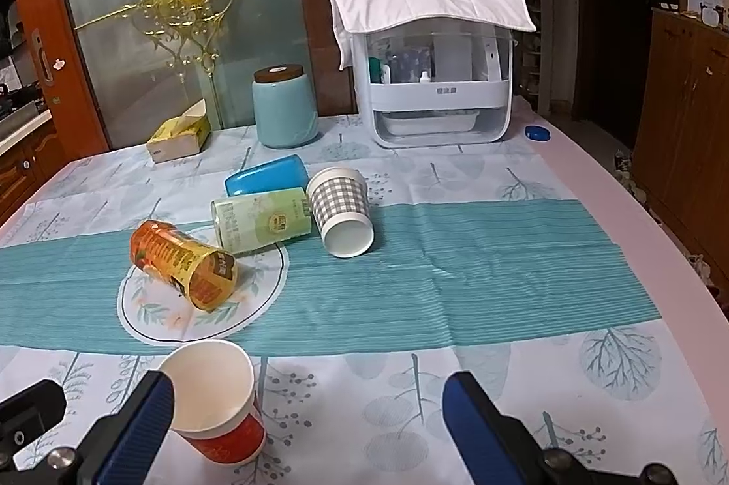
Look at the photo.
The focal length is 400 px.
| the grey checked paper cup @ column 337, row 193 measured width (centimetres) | 5.8 |
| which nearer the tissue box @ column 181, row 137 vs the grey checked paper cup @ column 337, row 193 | grey checked paper cup |
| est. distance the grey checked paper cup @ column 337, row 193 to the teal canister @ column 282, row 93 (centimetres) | 30.4 |
